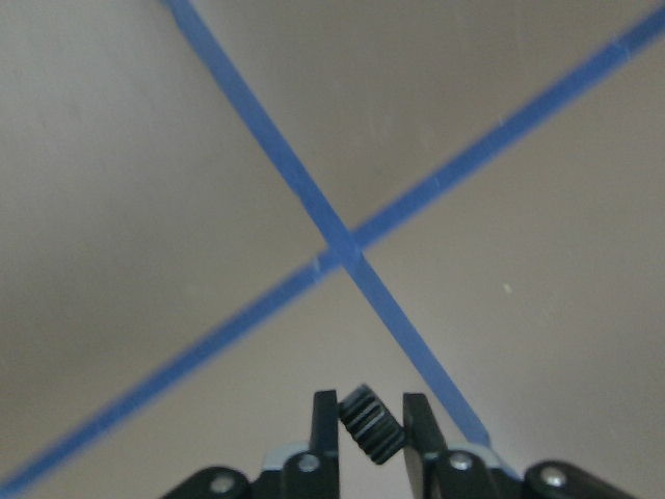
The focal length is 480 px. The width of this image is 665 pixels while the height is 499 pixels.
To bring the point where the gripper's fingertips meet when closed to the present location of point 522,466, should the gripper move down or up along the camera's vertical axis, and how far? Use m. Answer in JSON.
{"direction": "down", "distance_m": 0.043}

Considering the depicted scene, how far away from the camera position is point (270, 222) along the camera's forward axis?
209mm

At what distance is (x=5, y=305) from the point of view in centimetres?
21.8

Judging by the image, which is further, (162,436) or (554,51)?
(162,436)

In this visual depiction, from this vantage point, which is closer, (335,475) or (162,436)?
(335,475)

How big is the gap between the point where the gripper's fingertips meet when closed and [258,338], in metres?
0.076

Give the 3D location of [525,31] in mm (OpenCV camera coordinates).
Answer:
(77, -88, 194)

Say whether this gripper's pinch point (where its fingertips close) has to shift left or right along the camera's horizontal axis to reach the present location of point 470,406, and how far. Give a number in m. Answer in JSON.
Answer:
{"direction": "right", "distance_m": 0.050}

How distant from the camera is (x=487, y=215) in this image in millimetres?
206

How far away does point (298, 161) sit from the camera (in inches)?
8.06

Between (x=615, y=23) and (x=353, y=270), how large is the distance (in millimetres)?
146

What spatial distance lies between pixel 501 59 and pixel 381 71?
0.159 feet

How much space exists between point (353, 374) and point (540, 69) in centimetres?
15.2

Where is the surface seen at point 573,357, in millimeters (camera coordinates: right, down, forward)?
(106, 48, 215)

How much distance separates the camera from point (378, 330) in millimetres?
215

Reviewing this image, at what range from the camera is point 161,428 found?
22.6cm

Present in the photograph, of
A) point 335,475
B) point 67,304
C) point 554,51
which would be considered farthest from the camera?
point 67,304

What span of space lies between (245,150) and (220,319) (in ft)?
0.248

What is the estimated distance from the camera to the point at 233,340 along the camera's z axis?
8.58 inches

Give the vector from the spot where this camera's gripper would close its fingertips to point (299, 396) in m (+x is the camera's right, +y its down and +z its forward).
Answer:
(-0.028, 0.010, 0.061)

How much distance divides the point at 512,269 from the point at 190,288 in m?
0.141

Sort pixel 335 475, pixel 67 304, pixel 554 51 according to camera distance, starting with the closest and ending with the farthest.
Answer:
pixel 335 475, pixel 554 51, pixel 67 304

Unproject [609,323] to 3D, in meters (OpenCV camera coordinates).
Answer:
(0.121, 0.033, 0.212)

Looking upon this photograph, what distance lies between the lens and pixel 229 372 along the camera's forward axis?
22.0 cm

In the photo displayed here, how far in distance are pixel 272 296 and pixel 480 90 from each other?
0.405 ft

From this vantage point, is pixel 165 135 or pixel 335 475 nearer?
pixel 335 475

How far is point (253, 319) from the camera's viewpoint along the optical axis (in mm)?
216
